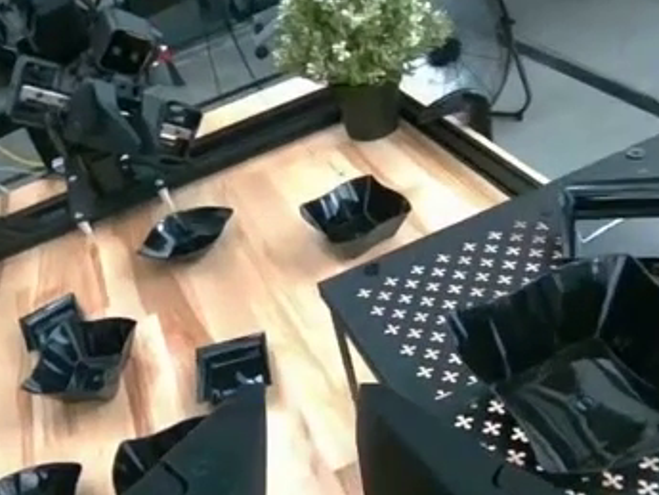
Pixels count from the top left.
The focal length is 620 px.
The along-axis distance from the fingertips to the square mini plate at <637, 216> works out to 8 inches.
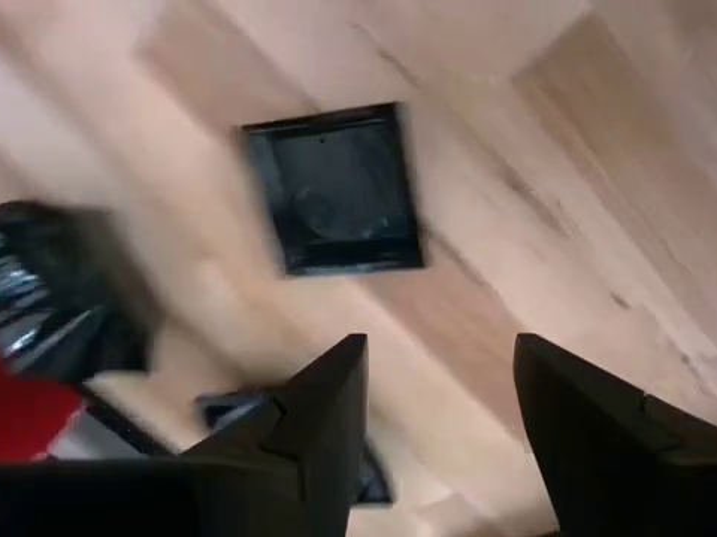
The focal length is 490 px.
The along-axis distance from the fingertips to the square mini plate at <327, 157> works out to 4 inches.
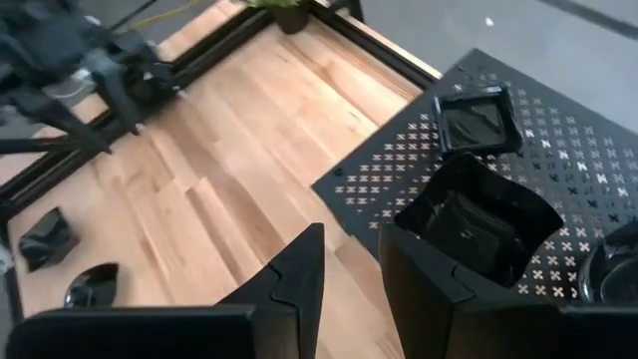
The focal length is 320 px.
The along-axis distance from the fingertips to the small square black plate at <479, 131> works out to 7 inches.
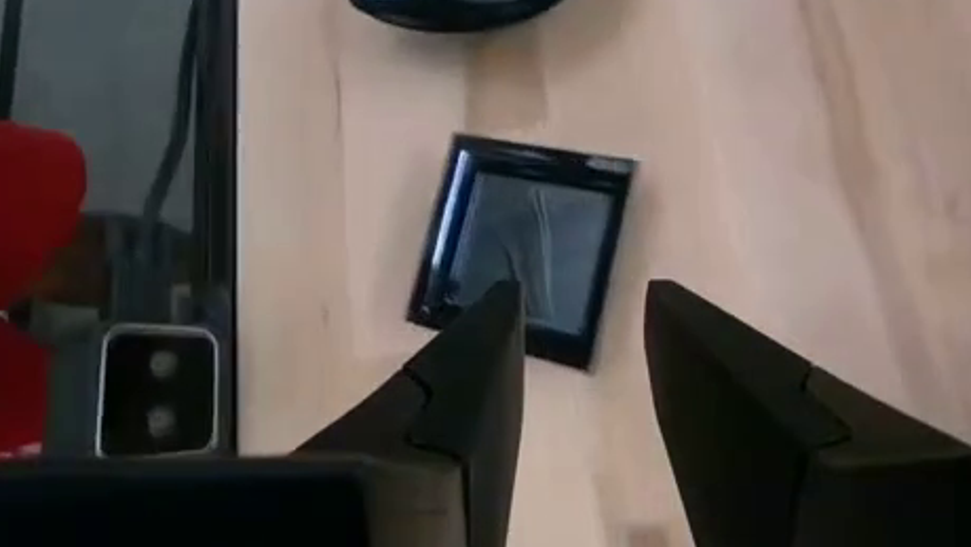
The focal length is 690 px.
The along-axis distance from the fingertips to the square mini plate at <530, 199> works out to 4 inches.
